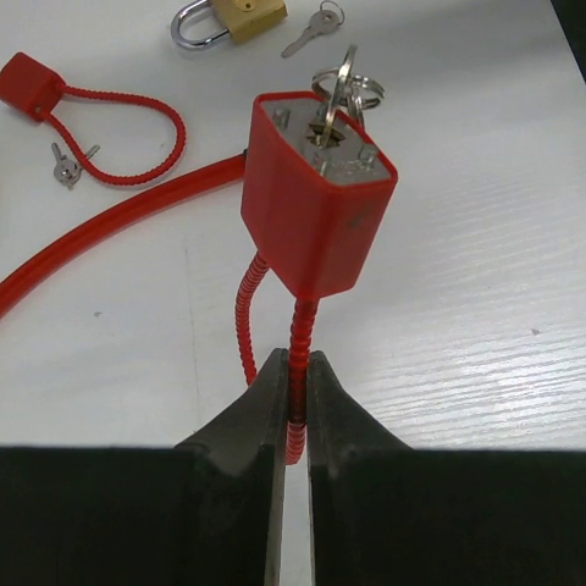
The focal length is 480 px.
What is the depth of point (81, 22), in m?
0.337
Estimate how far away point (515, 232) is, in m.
0.246
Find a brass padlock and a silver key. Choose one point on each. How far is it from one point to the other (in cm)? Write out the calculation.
Brass padlock: at (247, 18), depth ≈ 29.6 cm
Silver key: at (67, 171), depth ≈ 29.5 cm
Difference across the image ≈ 14.8 cm
Depth difference = 29.6 - 29.5 = 0.1 cm
Total distance = sqrt(difference across the image^2 + depth difference^2) = sqrt(14.8^2 + 0.1^2) = 14.8 cm
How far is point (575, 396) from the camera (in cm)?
21.9
